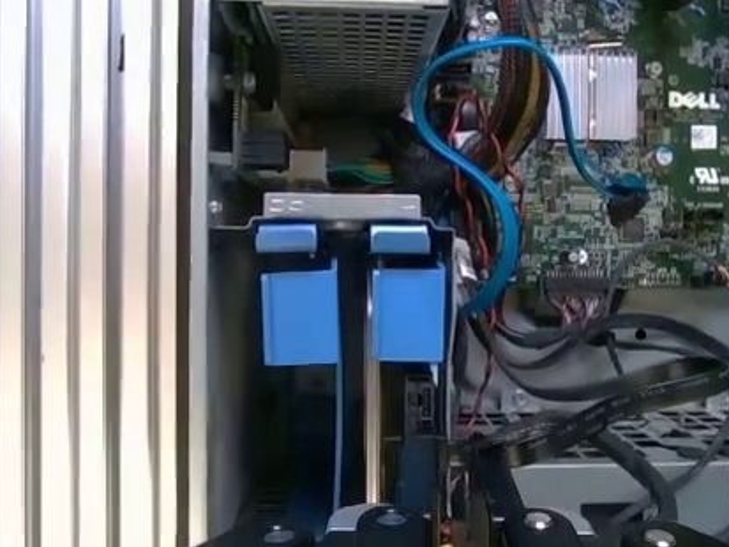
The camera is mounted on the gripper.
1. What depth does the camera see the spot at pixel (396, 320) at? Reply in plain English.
7.7 inches from the camera.
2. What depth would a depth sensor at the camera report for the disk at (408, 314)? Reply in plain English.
The disk at (408, 314) sits about 7.7 inches away.
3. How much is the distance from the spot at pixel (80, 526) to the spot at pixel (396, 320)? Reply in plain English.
I get 9.3 inches.
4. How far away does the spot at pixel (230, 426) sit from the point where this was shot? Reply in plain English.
9.3 inches, roughly.
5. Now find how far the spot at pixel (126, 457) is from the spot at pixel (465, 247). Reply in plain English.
Best guess: 7.8 inches.
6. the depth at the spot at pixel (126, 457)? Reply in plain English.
It's 13.6 inches away.
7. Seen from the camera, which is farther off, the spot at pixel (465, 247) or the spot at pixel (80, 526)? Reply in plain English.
The spot at pixel (80, 526), by depth.
